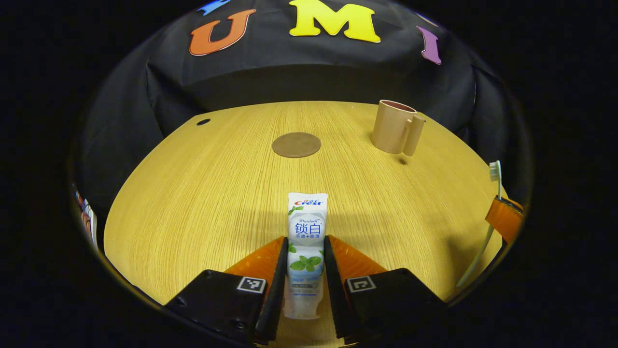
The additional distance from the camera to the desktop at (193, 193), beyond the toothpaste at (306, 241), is 0.069 metres.
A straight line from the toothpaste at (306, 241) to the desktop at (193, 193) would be 0.192 metres long.
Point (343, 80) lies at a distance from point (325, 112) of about 0.197 metres.
